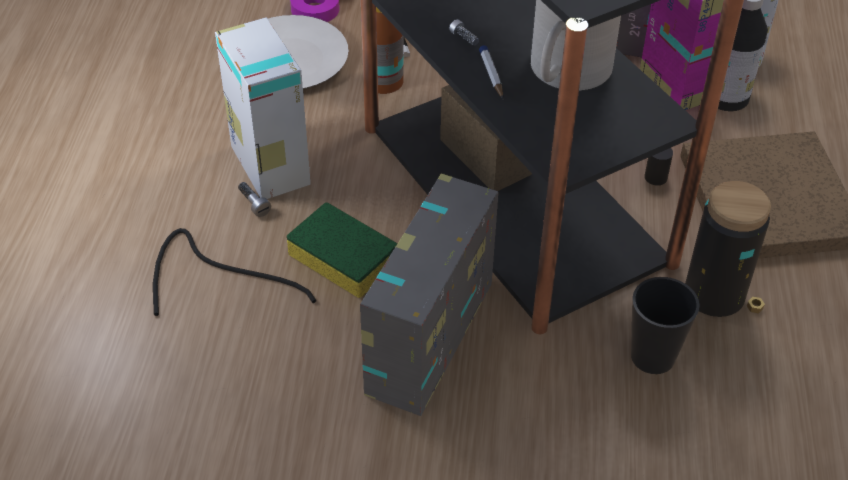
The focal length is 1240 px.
> How far into the scene is the sponge near (340,248), counting from the camera? In cm, please. Format: JSON
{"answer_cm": 140}
> Which is at less depth: pixel (376,417) or pixel (745,27)? Format: JSON
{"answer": "pixel (376,417)"}
> What's the as-the-crow-flies distance from pixel (56,211) to the bolt near (256,202)? In cm, please. Format: JSON
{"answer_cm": 24}
> Work out how far the bolt near (256,202) is from the camera's viewpoint. In cm, please. Format: JSON
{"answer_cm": 146}
> How far do you reckon the sponge near (340,248) is from the box near (788,186)? In cm, please. Format: JSON
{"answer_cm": 54}
